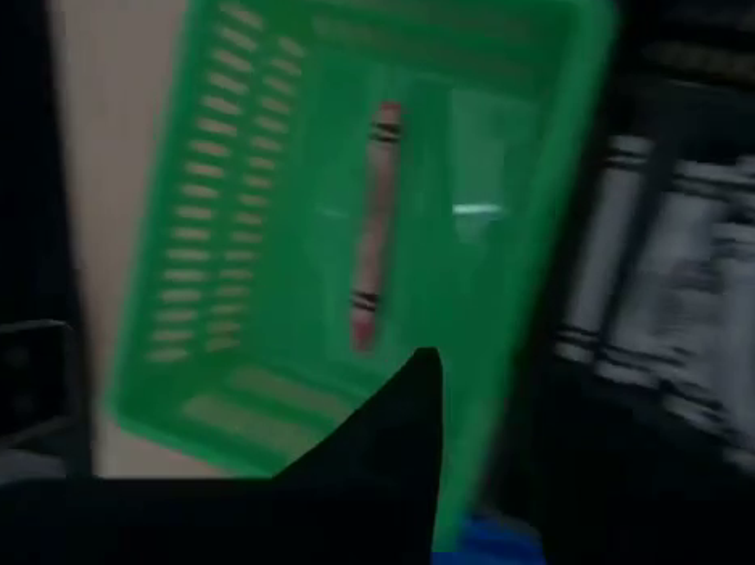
Along the tool axis, the reddish crayon sits beyond the tool tip by 8.8 centimetres.
Aiming the tool tip at the reddish crayon without moving forward requires 2.9 centimetres left and 0.6 centimetres up.
